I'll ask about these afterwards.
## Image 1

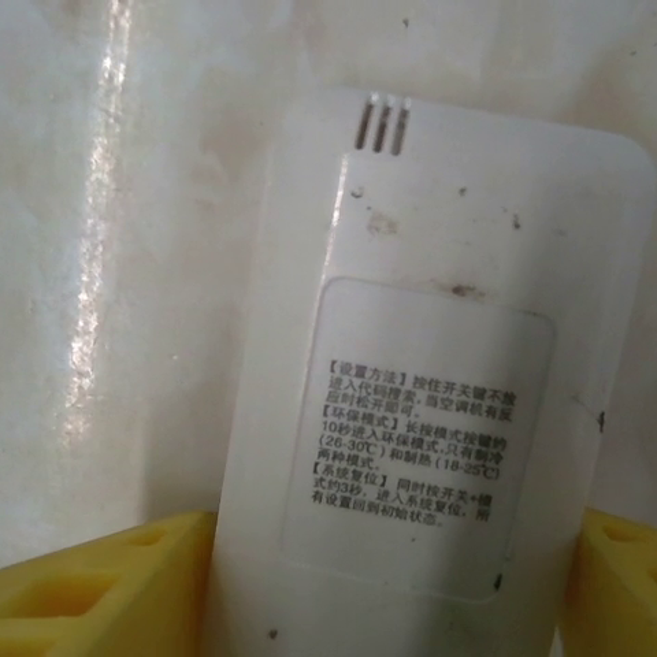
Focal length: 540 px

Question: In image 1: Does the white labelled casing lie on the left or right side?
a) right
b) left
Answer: a

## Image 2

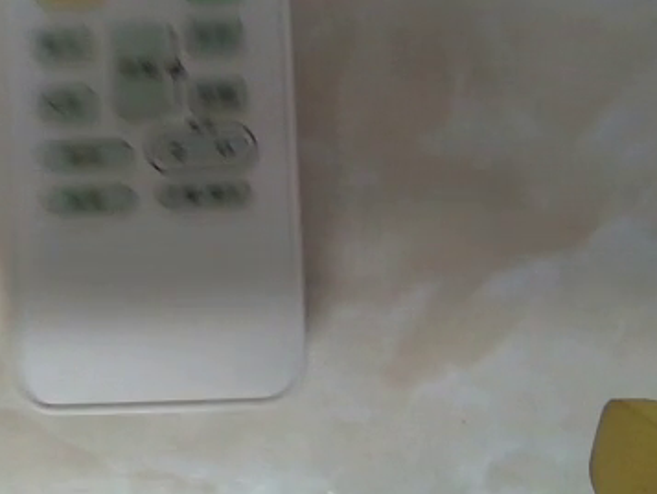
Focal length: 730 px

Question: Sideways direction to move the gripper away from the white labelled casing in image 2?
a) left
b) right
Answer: b

